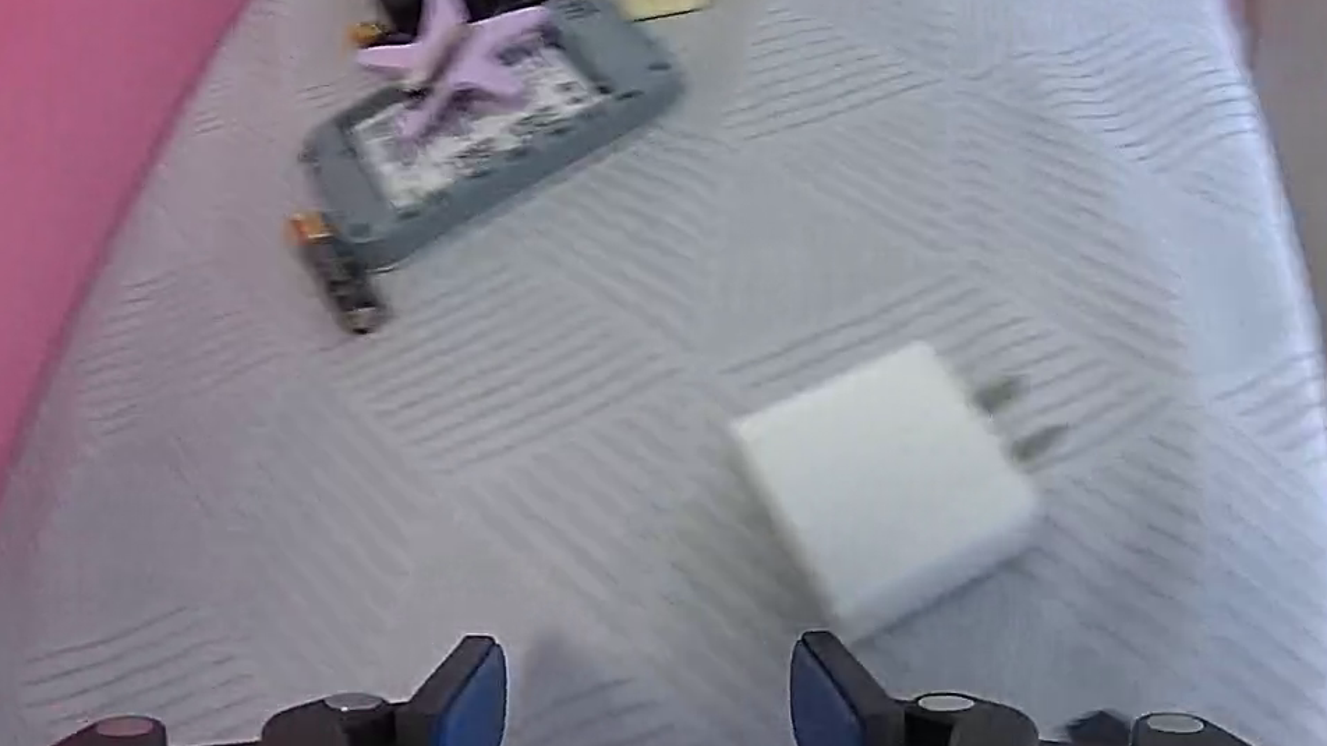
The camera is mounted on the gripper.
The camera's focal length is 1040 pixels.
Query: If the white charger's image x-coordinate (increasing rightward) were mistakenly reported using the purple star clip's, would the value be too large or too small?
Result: too small
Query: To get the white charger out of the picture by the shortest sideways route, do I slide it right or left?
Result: right
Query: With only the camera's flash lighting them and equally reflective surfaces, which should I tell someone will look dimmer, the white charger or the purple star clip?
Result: the purple star clip
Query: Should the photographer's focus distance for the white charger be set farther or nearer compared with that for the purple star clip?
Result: nearer
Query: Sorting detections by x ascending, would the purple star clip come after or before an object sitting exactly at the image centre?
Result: before
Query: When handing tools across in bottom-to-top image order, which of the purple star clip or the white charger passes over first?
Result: the white charger
